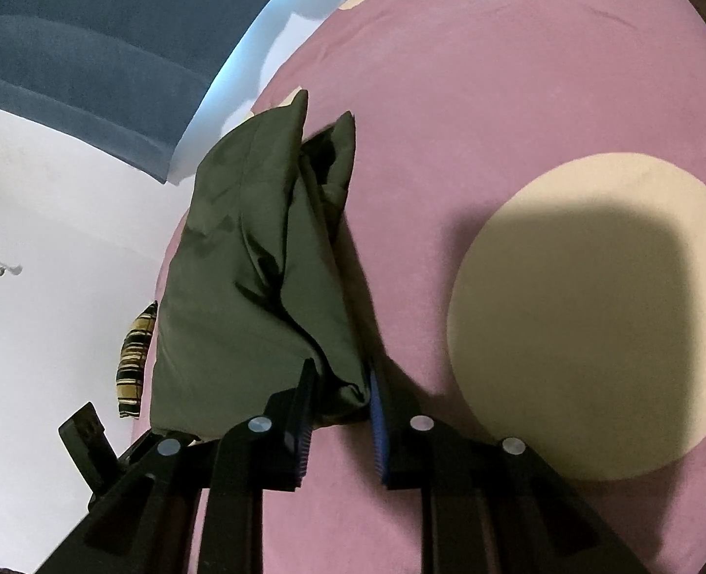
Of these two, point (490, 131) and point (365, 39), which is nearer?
point (490, 131)

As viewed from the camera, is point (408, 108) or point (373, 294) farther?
point (408, 108)

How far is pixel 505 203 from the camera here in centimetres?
9.5

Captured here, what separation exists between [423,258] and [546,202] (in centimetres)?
5.2

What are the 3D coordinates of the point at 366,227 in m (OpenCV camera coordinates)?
(0.007, -0.030, 0.152)

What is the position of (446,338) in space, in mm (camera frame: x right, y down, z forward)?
(31, 17, 98)

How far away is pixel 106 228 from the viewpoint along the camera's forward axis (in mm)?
1053

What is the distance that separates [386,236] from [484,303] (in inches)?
2.40

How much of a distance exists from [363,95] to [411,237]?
15.7cm

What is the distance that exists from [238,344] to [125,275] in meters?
1.451

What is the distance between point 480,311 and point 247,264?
0.114m

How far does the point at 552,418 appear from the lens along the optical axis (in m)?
0.062

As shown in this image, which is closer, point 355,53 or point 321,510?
point 321,510

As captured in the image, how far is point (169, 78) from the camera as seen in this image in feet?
1.733

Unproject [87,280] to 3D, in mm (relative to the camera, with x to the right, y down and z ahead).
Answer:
(-1217, -45, 1007)

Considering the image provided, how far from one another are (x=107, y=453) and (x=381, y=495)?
301 mm

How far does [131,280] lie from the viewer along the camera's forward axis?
3.861 ft

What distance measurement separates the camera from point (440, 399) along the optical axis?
0.092 meters

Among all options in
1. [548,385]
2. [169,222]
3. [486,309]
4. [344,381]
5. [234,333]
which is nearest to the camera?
[548,385]

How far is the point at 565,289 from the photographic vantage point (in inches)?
2.80

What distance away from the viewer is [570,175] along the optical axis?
0.076m

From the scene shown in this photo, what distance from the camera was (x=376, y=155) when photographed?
16.7 centimetres

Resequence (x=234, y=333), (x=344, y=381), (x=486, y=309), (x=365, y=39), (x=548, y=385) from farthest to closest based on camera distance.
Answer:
(x=365, y=39)
(x=234, y=333)
(x=344, y=381)
(x=486, y=309)
(x=548, y=385)
